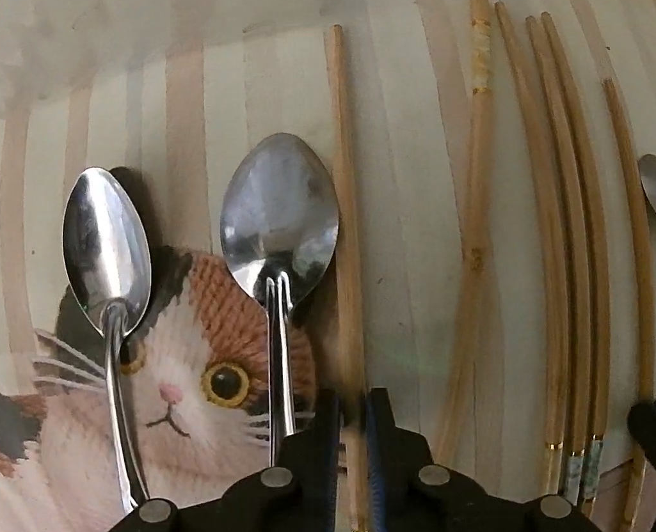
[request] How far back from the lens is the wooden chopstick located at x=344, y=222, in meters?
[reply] about 0.125 meters
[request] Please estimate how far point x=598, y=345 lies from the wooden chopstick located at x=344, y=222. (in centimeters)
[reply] about 11.0 centimeters
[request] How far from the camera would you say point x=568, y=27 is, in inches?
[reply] about 5.1 inches
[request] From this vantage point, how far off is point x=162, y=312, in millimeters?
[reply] about 122 millimeters
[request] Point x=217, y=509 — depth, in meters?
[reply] about 0.062 meters
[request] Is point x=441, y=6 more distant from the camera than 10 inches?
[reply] no
